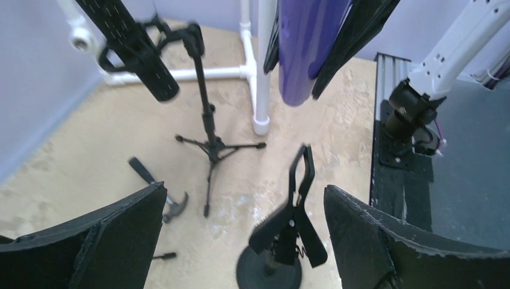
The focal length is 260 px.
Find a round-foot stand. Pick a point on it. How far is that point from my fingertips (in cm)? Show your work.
Where the fingertips would meet: pixel (245, 189), depth ≈ 14.8 cm
Round-foot stand: pixel (259, 275), depth ≈ 41.8 cm
Ahead = object depth - fingertip depth = 41.8 - 14.8 = 27.0 cm
Right of the fingertips ≈ 0.9 cm
Down from the fingertips ≈ 18.5 cm
Total distance = √(ahead² + right² + down²) = √(27.0² + 0.9² + 18.5²) = 32.7 cm
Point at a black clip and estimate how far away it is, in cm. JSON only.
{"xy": [287, 225], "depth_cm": 16.6}
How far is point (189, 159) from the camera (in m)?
0.552
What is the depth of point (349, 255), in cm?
10.8
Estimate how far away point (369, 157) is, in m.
0.571
